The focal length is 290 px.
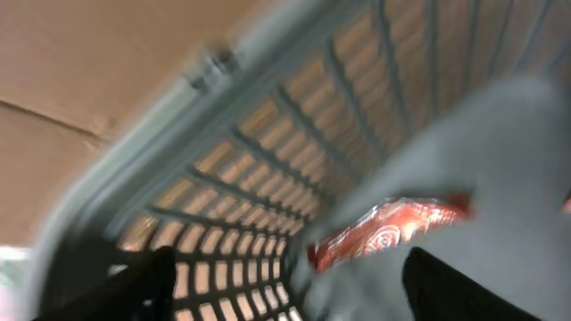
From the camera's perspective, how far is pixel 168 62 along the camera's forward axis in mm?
303

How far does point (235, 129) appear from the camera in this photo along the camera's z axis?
17.3cm

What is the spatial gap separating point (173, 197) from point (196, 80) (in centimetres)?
7.9

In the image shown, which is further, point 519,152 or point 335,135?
point 519,152

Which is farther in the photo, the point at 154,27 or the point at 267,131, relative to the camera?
the point at 154,27

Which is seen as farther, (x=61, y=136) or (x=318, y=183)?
(x=61, y=136)

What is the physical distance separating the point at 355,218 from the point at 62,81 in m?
0.328

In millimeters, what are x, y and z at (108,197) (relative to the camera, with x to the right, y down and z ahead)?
(-98, 20, 156)

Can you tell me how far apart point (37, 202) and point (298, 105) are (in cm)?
34.9

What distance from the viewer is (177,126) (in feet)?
0.495

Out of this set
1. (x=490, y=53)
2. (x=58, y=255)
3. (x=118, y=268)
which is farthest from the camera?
(x=490, y=53)

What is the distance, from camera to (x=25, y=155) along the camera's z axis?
0.299 meters

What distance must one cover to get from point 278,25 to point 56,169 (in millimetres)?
321

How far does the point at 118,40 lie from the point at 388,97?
25.2 cm

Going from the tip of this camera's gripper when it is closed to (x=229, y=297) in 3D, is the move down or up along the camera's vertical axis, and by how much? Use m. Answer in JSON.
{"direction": "down", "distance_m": 0.087}

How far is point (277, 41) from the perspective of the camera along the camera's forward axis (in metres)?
0.150

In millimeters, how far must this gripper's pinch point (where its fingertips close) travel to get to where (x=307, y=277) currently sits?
266

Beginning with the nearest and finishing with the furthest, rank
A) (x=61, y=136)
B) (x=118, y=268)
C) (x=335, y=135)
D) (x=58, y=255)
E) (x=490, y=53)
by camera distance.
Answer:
(x=58, y=255) → (x=118, y=268) → (x=335, y=135) → (x=490, y=53) → (x=61, y=136)

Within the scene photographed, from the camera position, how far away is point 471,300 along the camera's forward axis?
0.062 m

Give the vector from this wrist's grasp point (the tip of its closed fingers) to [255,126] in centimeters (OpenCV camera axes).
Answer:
(-1.9, -5.5, 8.5)

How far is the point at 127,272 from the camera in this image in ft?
0.243

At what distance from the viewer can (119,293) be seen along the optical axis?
0.222 ft

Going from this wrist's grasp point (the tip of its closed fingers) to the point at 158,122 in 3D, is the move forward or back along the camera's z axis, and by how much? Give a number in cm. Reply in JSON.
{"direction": "forward", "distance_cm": 5.2}

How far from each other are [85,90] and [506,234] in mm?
430

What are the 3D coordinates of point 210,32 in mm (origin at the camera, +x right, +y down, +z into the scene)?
(-83, -136, 304)

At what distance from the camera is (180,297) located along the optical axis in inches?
8.45

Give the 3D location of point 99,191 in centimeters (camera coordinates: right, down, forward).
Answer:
(-10.1, 1.6, 15.3)
